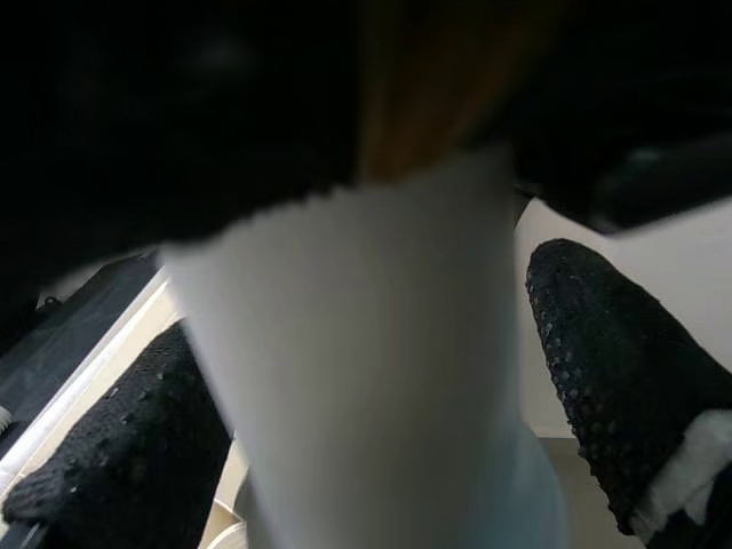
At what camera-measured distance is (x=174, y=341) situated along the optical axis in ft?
0.262

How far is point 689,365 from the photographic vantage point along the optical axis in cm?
6.1

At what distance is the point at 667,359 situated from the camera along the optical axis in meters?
0.062

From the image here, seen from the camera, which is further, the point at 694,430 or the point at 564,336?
the point at 564,336

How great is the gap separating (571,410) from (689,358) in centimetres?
2.1

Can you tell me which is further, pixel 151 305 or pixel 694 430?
pixel 151 305

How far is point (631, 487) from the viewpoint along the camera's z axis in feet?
0.209

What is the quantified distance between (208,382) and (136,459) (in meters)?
0.020

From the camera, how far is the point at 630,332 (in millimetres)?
68

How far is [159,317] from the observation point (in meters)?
0.642

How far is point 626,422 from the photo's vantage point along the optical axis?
0.064 metres

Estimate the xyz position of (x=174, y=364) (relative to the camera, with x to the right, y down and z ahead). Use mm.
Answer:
(-32, 15, 76)

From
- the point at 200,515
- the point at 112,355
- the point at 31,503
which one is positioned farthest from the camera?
the point at 112,355

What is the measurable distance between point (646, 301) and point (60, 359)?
2.744 feet

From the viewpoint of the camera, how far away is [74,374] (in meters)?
0.572

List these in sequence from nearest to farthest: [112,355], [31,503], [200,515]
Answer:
[31,503]
[200,515]
[112,355]

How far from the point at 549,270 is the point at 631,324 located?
0.081 ft

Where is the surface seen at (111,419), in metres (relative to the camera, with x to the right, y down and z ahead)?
(-0.036, 0.020, 0.065)

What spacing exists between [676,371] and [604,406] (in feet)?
0.039

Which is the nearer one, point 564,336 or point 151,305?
point 564,336

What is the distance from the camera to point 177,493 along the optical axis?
7.0 cm

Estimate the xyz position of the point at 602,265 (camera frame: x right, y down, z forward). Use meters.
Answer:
(0.041, -0.001, 0.083)
